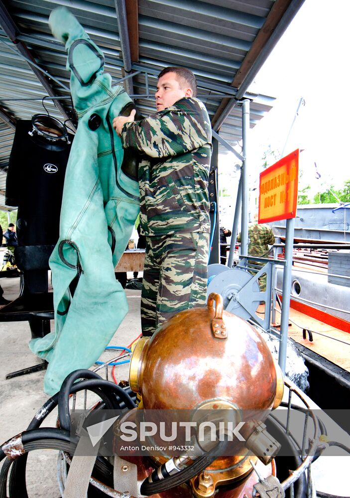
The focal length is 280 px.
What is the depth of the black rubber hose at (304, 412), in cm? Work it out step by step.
Edge pixels: (281, 402), (326, 434)
Actual size ≈ 17.6 cm
Apparent size = sqrt((326 - 281)^2 + (434 - 402)^2) = 55 px
Depth = focal length * actual size / apparent size = 280 * 17.6 / 55 = 89.6 cm
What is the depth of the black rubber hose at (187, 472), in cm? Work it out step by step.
Edge pixels: (141, 483), (221, 453)
Actual size ≈ 16.1 cm
Apparent size = sqrt((221 - 141)^2 + (483 - 453)^2) = 85 px
Depth = focal length * actual size / apparent size = 280 * 16.1 / 85 = 53.0 cm
